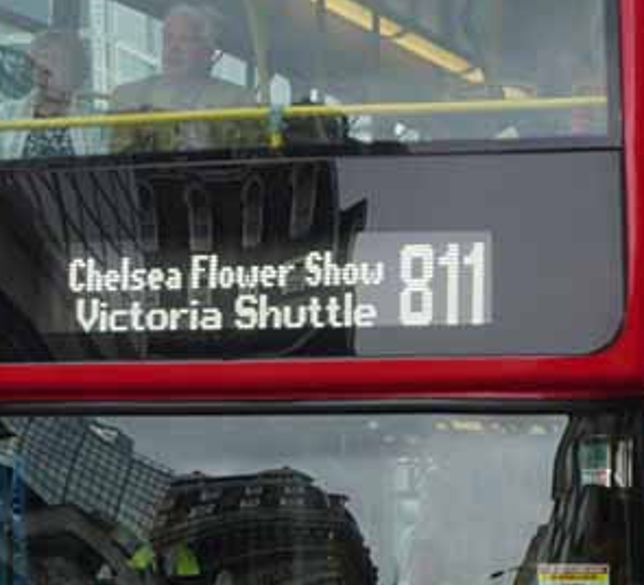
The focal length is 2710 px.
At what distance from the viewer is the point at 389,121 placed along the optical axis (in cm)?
799

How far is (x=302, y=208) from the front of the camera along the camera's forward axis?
7979 millimetres

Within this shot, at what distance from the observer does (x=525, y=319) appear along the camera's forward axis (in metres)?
7.70

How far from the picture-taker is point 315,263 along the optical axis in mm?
7929

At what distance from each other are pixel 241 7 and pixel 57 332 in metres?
1.14

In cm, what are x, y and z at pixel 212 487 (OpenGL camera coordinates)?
(-32, -57, -786)

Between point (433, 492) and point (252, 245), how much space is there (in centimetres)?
93

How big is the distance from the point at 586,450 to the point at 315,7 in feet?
5.18

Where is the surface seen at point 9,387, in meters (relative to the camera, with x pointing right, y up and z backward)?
(-0.94, -0.28, -8.11)

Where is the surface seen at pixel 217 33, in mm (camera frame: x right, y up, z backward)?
(-318, 784, -8251)

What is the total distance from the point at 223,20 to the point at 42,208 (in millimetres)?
795

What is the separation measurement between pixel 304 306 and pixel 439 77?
78 cm

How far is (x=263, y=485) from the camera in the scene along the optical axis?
7.83 meters

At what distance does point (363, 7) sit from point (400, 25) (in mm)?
137

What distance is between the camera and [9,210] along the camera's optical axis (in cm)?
825

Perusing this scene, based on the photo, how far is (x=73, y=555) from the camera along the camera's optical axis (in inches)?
312

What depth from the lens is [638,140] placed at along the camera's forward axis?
7.79 m

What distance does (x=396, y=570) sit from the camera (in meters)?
7.68
